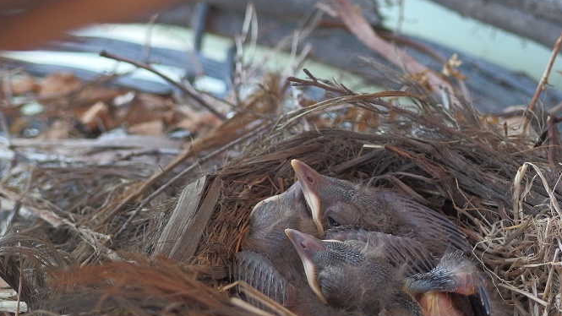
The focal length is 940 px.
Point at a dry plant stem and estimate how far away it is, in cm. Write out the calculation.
Pixel: (174, 178)
Endpoints: (113, 236), (257, 131)
Span in pixels = sqrt((257 - 113)**2 + (236 - 131)**2) = 178 px
Physical span ~ 6.3 cm
Depth = focal length * physical span / span in pixels = 940 * 6.3 / 178 = 33.3 cm
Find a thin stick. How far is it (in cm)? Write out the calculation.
Pixel: (166, 79)
Endpoints: (102, 51), (224, 115)
Span in pixels = sqrt((224 - 102)**2 + (115 - 51)**2) = 138 px
Physical span ~ 5.2 cm
Depth = focal length * physical span / span in pixels = 940 * 5.2 / 138 = 35.4 cm
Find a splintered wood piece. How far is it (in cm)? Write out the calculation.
Pixel: (188, 220)
Endpoints: (168, 257), (215, 181)
Span in pixels = sqrt((215 - 168)**2 + (257 - 181)**2) = 89 px
Physical span ~ 2.8 cm
Depth = focal length * physical span / span in pixels = 940 * 2.8 / 89 = 29.6 cm
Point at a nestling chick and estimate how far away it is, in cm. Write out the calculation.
Pixel: (374, 210)
Endpoints: (298, 180), (469, 244)
Span in pixels = sqrt((469 - 298)**2 + (244 - 180)**2) = 183 px
Physical span ~ 6.3 cm
Depth = focal length * physical span / span in pixels = 940 * 6.3 / 183 = 32.4 cm
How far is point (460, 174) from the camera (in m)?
0.321
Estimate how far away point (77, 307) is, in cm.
25.6
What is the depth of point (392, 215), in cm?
32.4
